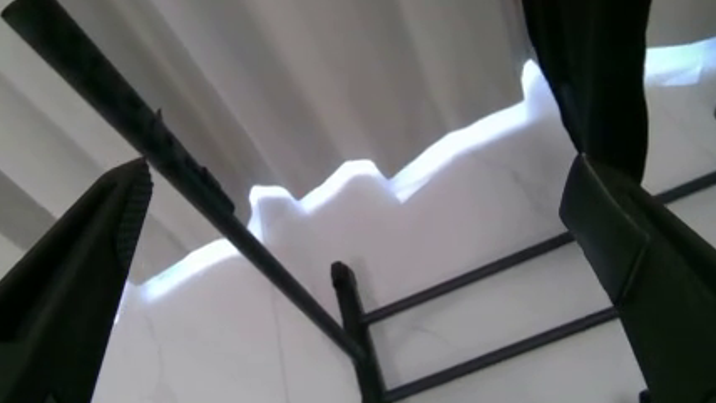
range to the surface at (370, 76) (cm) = 100.6
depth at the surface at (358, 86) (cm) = 101.0
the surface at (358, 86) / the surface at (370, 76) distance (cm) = 2.8
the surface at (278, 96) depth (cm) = 100.8
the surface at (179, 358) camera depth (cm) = 102.2
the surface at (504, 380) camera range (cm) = 80.8
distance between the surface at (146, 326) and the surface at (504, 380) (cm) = 71.1
